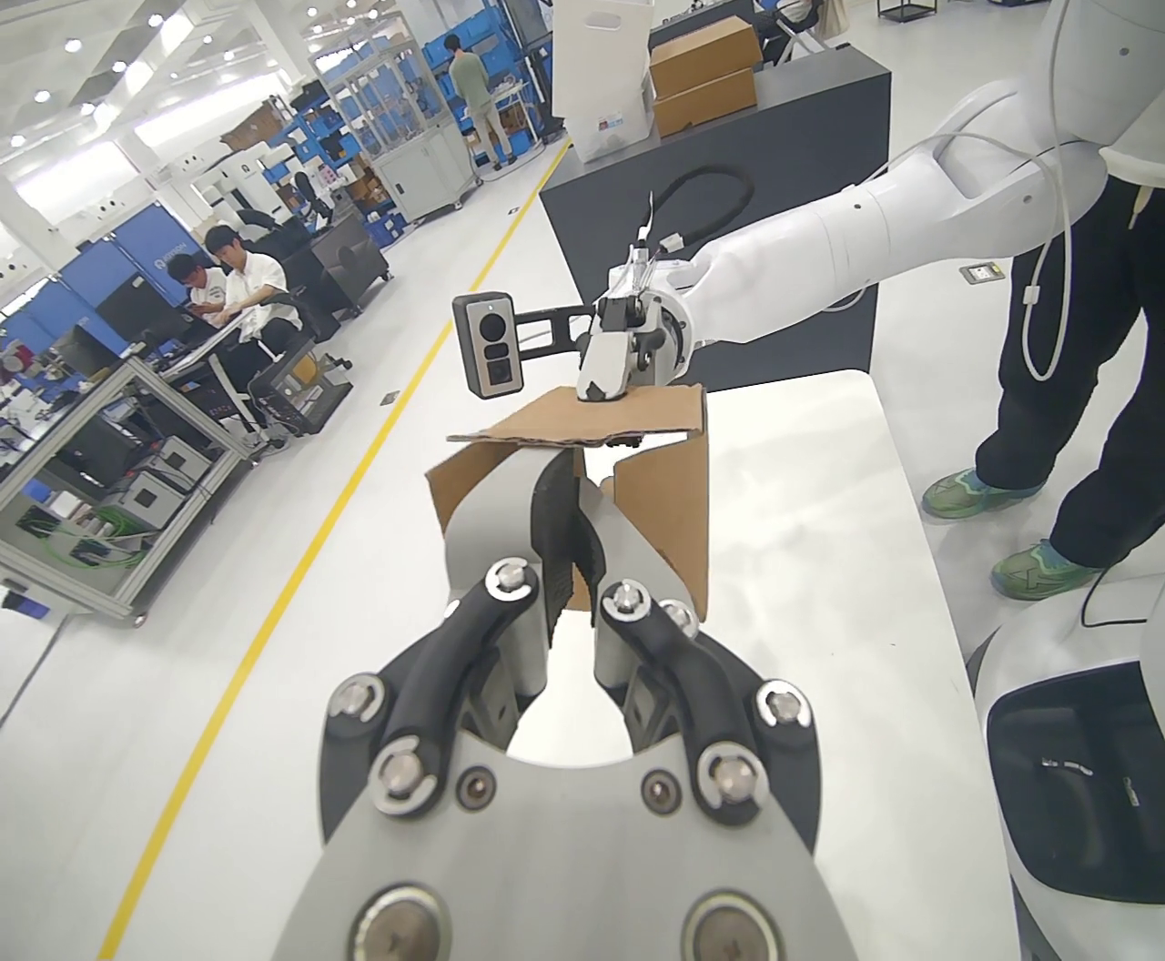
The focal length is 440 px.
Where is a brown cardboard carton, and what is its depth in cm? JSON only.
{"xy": [722, 48], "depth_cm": 79.8}
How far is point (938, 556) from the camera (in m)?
1.041
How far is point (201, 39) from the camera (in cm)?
480.2
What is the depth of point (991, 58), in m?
2.660
